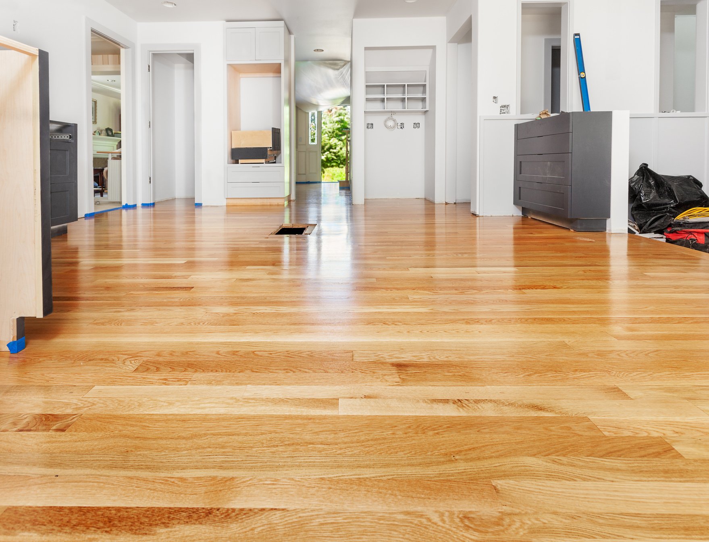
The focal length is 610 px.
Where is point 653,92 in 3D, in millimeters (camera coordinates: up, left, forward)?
(1866, -3123, 6332)

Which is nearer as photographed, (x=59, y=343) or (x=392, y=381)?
(x=392, y=381)

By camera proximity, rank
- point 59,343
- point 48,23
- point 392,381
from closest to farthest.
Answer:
point 392,381
point 59,343
point 48,23

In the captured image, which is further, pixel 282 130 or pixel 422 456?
pixel 282 130

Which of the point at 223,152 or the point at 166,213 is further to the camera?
the point at 223,152

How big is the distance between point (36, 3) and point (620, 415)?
19.4ft

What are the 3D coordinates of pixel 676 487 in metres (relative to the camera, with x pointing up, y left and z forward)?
(-0.32, -0.47, 0.89)

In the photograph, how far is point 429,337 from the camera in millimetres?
1729

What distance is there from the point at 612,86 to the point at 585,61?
1.28 feet

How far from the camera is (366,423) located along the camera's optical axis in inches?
44.6

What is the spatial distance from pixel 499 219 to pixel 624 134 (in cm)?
144

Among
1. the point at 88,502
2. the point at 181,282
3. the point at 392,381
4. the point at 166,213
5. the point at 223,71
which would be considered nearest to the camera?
the point at 88,502

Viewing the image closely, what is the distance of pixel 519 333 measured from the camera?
5.81 feet

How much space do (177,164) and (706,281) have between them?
871 centimetres

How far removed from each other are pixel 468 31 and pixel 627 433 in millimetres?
6851

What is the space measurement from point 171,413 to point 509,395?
0.69 metres

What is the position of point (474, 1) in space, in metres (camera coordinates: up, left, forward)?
(2.76, -1.23, 6.23)

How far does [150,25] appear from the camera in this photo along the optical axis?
7816 millimetres

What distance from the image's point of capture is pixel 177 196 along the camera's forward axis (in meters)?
9.84

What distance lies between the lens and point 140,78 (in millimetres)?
7801

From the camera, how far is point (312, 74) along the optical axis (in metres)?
11.2

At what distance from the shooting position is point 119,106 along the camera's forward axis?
1244 centimetres

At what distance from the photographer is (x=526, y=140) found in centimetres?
569
